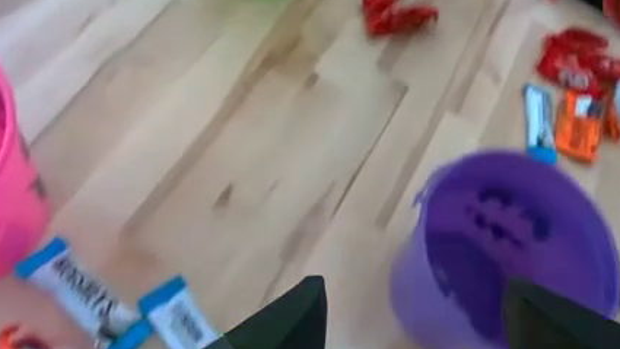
the purple cup located at (515, 244) z distance from camera: 0.40 m
the purple cup located at (515, 244) sideways correction: 0.11 m right
